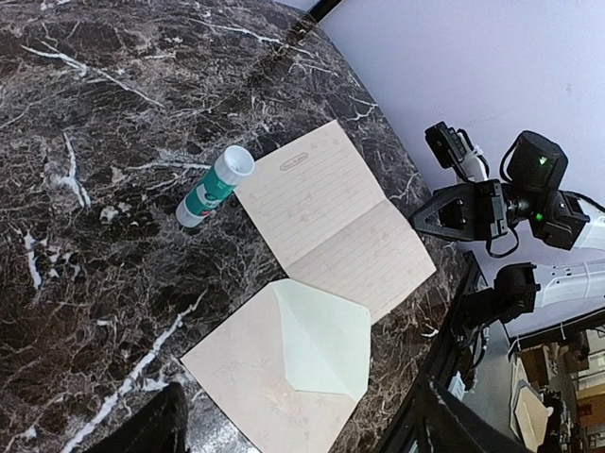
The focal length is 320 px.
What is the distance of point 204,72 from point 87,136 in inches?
7.01

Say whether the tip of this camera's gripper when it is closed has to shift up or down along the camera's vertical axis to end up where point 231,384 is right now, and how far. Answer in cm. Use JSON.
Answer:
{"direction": "down", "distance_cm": 6.7}

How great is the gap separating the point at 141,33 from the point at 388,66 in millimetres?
585

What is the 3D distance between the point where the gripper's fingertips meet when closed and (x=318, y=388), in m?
0.21

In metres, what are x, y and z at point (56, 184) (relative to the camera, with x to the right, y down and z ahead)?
(-0.179, -0.033, 0.197)

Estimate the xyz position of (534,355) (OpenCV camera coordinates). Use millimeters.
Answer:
(2602, 1384, 2660)

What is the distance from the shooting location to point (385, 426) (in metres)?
0.31

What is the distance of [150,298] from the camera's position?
0.22 m

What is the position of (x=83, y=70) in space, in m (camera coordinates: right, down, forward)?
(-0.204, -0.152, 0.242)

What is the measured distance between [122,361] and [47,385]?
5.6 cm

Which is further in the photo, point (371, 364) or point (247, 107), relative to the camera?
point (247, 107)

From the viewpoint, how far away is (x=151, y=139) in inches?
10.63

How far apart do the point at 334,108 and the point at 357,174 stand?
0.22m

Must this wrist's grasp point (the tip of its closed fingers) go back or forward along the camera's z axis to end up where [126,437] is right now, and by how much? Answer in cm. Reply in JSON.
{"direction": "back", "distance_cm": 3.4}

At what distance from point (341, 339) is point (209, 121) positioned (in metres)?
0.27

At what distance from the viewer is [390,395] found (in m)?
0.34

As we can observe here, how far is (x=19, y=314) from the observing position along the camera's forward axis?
150mm

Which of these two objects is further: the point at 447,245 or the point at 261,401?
the point at 447,245

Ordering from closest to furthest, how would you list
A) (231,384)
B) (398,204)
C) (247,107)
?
(231,384) → (247,107) → (398,204)

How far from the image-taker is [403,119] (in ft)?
2.36

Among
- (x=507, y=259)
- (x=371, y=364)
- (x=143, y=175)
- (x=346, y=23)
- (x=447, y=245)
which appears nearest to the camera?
(x=143, y=175)

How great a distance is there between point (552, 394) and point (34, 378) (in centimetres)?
402.7

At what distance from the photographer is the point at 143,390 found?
0.612ft

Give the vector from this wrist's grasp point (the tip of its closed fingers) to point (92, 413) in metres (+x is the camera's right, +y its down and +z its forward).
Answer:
(-0.133, 0.066, 0.064)

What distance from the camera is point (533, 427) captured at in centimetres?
59.7

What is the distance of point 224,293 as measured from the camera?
0.855 feet

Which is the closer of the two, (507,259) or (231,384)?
(231,384)
